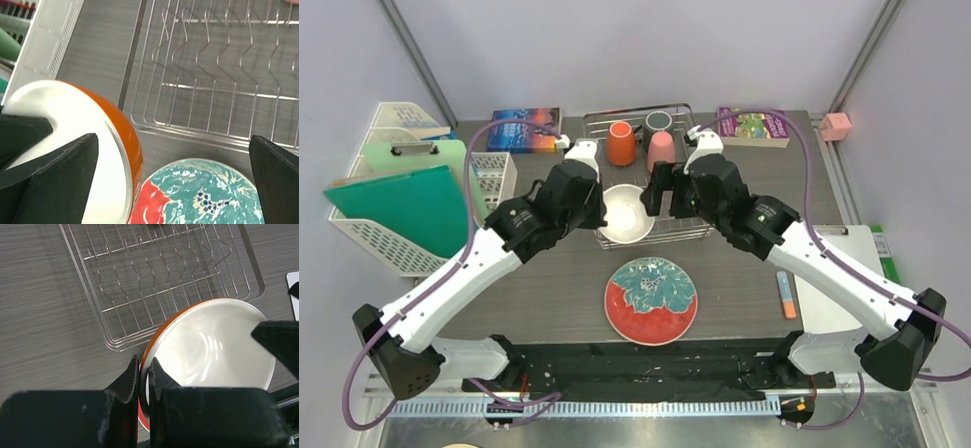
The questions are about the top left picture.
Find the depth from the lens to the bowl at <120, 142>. 15.4 centimeters.
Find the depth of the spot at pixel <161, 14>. 48.2 centimeters.
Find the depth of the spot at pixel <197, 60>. 43.5 centimeters.
